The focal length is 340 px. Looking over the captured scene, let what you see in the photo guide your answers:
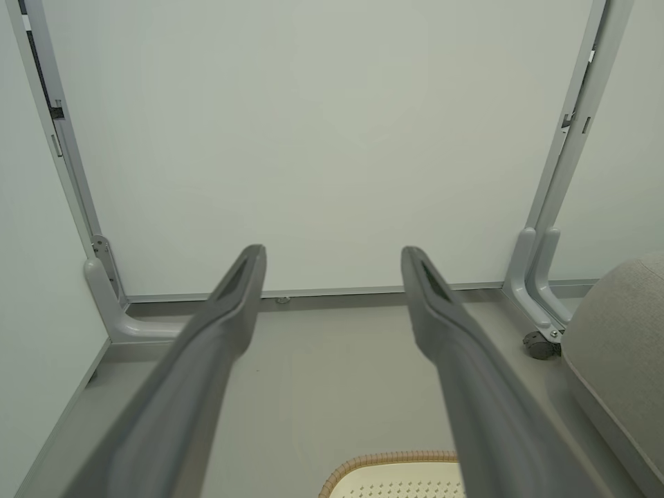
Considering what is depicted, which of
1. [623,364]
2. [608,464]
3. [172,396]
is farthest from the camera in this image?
[608,464]

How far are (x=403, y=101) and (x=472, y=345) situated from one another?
0.64 meters

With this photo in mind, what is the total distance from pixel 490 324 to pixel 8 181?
0.96 m

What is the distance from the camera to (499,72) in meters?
0.63

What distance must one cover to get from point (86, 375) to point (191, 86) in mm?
536

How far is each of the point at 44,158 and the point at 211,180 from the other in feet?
0.87

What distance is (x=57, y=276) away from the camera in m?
0.50

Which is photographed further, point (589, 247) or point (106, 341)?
point (589, 247)

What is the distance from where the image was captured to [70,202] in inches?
20.71

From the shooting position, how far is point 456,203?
75.5 centimetres

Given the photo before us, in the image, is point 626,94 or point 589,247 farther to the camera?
point 589,247

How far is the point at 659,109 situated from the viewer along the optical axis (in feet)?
2.31

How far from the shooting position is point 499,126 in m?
0.68

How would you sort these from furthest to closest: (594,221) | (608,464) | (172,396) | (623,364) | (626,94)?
(594,221) → (626,94) → (608,464) → (623,364) → (172,396)

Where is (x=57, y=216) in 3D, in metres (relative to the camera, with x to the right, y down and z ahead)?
(-0.422, -0.050, 0.499)

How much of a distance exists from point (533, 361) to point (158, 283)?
2.816ft

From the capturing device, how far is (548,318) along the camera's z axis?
778 millimetres

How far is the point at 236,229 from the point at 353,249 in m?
0.26

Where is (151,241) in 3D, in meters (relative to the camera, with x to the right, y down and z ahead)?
(-0.380, -0.017, 0.701)

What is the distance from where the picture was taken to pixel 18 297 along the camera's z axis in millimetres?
424

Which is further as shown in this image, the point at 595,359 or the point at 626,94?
the point at 626,94

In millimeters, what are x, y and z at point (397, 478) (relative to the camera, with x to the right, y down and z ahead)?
(83, 290, 431)

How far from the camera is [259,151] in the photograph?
0.64 metres
